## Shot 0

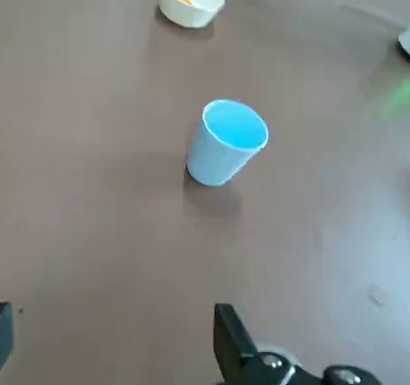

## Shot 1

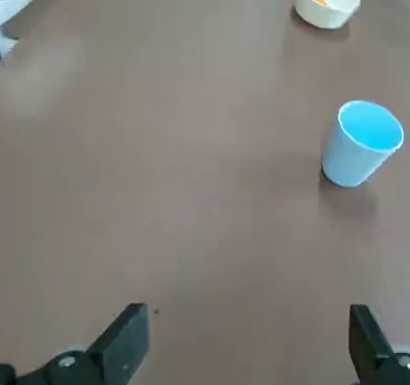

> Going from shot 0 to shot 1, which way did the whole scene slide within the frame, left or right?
Right
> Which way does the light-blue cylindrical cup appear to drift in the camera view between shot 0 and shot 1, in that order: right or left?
Right
